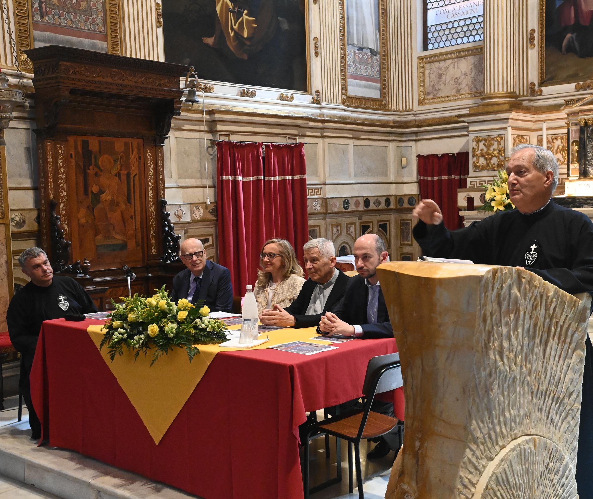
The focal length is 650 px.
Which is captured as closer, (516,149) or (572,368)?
(572,368)

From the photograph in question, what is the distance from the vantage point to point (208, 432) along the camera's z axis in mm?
3443

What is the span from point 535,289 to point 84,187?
248 inches

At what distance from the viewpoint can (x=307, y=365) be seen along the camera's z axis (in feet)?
10.3

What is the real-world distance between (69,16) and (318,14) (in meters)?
4.35

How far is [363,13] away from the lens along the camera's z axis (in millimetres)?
11164

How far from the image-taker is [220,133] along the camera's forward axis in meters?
9.02

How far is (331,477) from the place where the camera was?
3.92m

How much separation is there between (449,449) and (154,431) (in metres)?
2.62

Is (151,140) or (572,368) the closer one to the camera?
(572,368)

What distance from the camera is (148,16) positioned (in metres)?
8.09

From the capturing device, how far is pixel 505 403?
148cm

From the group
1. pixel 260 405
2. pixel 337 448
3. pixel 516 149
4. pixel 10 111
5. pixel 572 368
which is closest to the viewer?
pixel 572 368

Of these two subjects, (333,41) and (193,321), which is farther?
(333,41)

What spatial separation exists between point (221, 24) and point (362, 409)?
6810 millimetres

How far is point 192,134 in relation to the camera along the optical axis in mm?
8766

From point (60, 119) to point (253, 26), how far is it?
12.3ft

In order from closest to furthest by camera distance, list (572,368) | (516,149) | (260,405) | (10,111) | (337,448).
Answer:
(572,368), (516,149), (260,405), (337,448), (10,111)

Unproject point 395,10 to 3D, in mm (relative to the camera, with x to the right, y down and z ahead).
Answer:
(1773, -4265, 11578)

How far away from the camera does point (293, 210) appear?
32.7 feet

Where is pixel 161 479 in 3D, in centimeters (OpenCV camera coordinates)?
(-77, 132, 372)

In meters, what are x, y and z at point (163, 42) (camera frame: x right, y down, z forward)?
(-1.70, -2.67, 8.33)

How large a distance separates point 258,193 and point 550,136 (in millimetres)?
4669
